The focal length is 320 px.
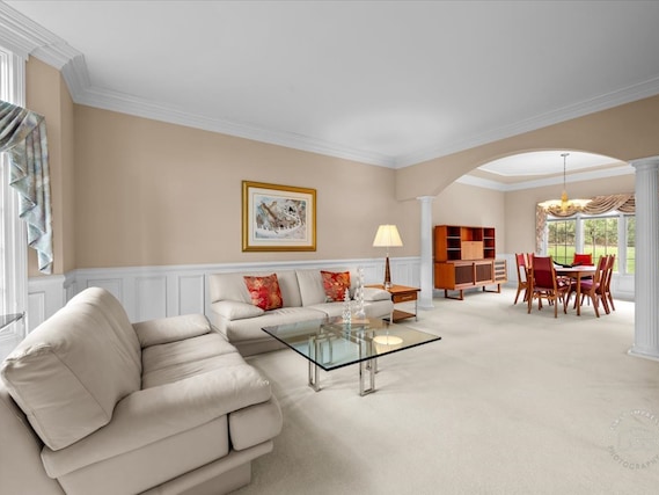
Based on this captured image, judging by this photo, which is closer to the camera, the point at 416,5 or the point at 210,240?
the point at 416,5

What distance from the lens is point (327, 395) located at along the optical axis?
248cm

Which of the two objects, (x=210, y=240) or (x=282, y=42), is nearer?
(x=282, y=42)

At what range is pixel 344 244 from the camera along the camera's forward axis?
528cm

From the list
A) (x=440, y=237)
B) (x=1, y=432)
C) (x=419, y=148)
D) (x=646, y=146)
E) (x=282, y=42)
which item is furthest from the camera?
(x=440, y=237)

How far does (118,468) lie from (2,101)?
101 inches

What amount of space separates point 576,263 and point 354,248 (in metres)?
4.76

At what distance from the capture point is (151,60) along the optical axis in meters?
2.83

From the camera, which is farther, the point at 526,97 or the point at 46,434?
the point at 526,97

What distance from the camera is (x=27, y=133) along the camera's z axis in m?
2.36

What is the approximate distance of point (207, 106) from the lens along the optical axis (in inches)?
146

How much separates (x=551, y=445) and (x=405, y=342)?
105 cm

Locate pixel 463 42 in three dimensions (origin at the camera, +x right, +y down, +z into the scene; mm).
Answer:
(1080, -1646, 2535)

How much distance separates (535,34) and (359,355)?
9.12 feet

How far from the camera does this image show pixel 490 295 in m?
7.08

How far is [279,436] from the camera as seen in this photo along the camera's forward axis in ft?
6.50

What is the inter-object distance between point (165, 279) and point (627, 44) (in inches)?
194

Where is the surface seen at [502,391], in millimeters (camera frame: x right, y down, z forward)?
(1390, 1156, 2537)

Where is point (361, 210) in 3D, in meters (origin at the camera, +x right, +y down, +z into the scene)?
(0.57, -0.64, 5.51)

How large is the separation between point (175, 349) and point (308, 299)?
1.99 metres

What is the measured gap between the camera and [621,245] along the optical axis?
22.1 ft

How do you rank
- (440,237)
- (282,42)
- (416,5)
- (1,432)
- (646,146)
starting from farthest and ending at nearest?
1. (440,237)
2. (646,146)
3. (282,42)
4. (416,5)
5. (1,432)

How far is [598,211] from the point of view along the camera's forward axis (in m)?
6.80
